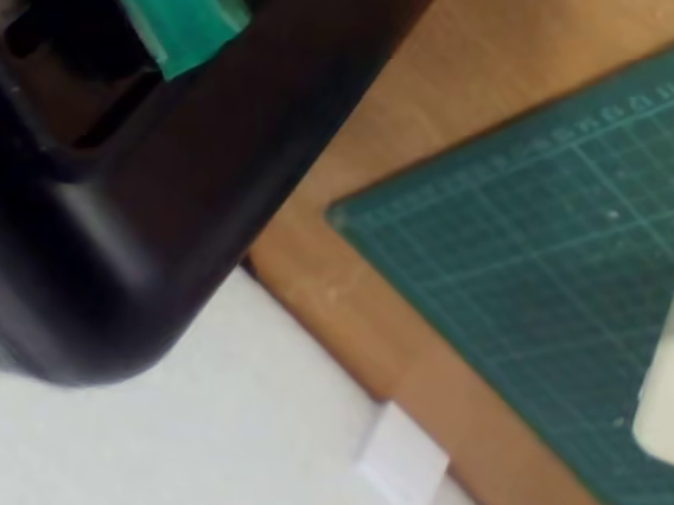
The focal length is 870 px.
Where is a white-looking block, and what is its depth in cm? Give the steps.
Pixel: (405, 462)
Edges: (372, 432), (435, 495)
Apparent span = √((435 - 372)² + (495 - 432)²) = 89 px
Physical span ≈ 7.1 cm
Distance = focal length · physical span / apparent span = 870 · 7.1 / 89 = 69.4 cm
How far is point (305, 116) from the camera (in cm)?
28.9
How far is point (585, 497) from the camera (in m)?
0.63
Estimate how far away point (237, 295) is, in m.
0.67
